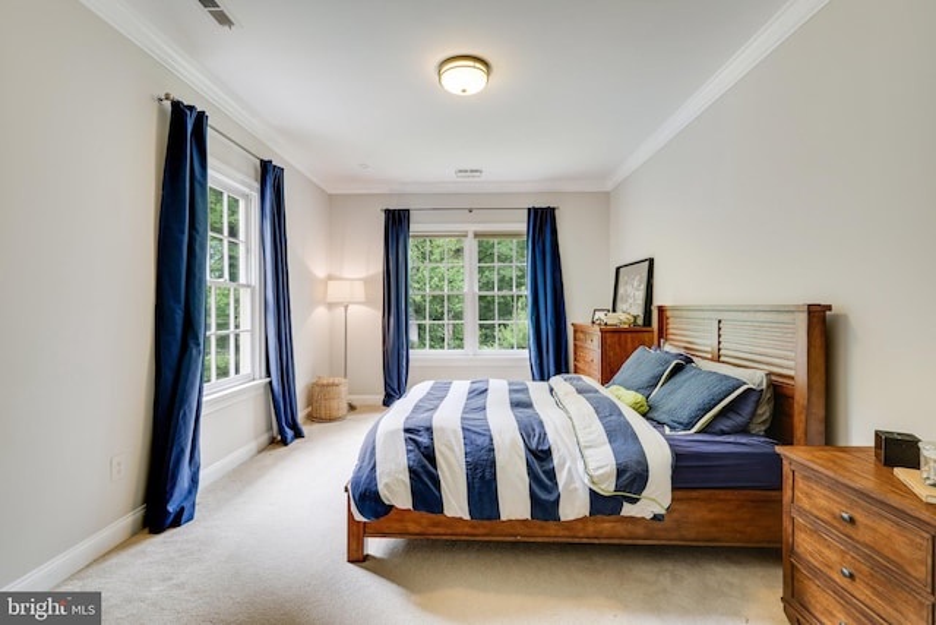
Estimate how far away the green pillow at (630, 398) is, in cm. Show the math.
Edges: (609, 386), (647, 412)
Real span ≈ 27.6 cm
Apparent span = √((647 - 609)² + (412 - 386)²) = 46 px
Focal length ≈ 410 px
Depth = focal length · real span / apparent span = 410 · 27.6 / 46 = 246.0 cm
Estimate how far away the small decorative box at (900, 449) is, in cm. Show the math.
Edges: (873, 449), (920, 449)
Real span ≈ 15.4 cm
Apparent span = 920 - 873 = 47 px
Depth = focal length · real span / apparent span = 410 · 15.4 / 47 = 134.3 cm
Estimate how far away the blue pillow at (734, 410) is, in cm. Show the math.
Edges: (717, 435), (762, 390)
Real span ≈ 32.4 cm
Apparent span = √((762 - 717)² + (435 - 390)²) = 64 px
Depth = focal length · real span / apparent span = 410 · 32.4 / 64 = 207.6 cm
